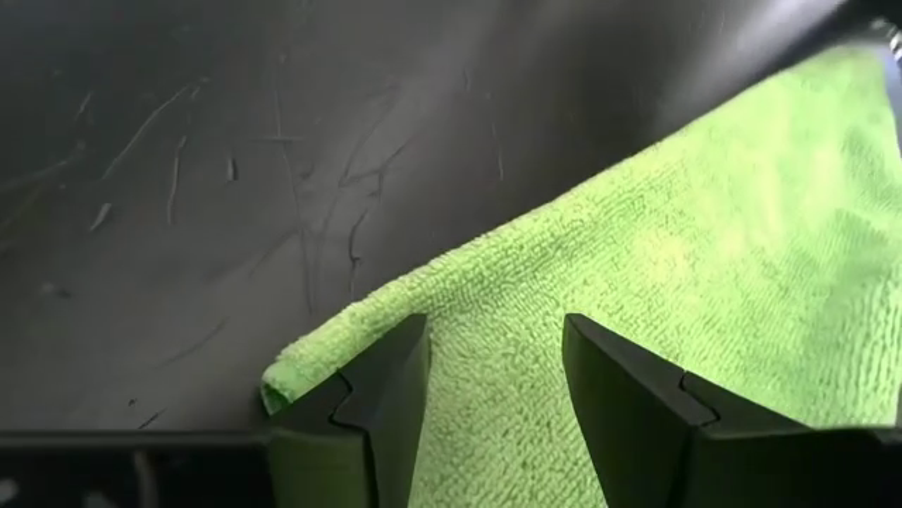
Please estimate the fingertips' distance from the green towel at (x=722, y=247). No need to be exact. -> 10 cm
